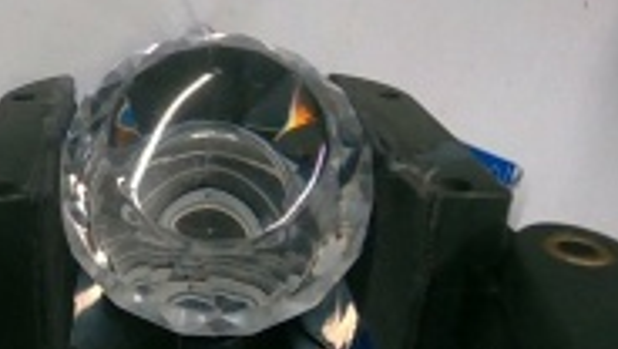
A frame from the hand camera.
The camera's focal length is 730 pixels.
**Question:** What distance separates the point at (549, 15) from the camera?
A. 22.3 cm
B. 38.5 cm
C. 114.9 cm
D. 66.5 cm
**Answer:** A. 22.3 cm

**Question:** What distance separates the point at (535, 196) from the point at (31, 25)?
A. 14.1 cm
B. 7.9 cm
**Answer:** A. 14.1 cm

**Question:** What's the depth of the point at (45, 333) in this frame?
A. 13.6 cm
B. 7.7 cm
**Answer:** B. 7.7 cm

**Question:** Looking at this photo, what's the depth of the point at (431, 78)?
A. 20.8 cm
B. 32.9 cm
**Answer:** A. 20.8 cm

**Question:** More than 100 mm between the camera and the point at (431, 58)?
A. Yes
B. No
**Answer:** A. Yes

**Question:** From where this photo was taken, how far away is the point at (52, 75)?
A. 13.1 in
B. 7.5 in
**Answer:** B. 7.5 in

